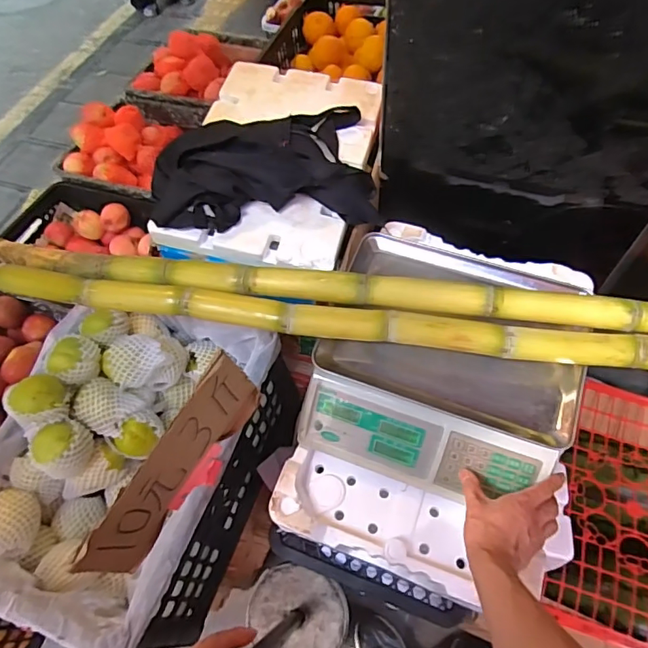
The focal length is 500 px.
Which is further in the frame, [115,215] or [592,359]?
[115,215]

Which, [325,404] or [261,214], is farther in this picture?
[261,214]

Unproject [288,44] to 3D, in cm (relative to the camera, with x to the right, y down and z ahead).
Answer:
(-8.6, -68.9, 122.0)

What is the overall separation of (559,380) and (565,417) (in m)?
0.055

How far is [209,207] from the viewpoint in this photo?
75.0 cm

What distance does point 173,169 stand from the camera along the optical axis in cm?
77.5

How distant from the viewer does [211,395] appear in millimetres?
537

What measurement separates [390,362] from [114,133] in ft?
3.572

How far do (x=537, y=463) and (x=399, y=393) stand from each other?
188 millimetres

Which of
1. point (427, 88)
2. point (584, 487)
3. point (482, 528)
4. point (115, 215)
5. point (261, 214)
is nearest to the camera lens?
point (482, 528)

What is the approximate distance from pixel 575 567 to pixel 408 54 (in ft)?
2.751

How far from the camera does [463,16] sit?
61.0 cm

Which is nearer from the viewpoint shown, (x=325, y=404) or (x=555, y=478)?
(x=555, y=478)

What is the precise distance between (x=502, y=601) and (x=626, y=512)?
0.543m

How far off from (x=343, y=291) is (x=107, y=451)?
467mm

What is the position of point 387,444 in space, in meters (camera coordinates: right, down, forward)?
(0.087, 0.164, 0.678)

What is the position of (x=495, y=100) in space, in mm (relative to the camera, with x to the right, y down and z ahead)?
(236, -308, 682)

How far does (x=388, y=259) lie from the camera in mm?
740

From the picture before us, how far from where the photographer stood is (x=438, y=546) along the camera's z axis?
66.7 cm

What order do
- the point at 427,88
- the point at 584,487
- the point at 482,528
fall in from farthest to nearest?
1. the point at 584,487
2. the point at 427,88
3. the point at 482,528

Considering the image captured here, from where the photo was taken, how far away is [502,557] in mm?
519

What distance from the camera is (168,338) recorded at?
2.882ft

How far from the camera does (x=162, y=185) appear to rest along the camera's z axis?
0.775m
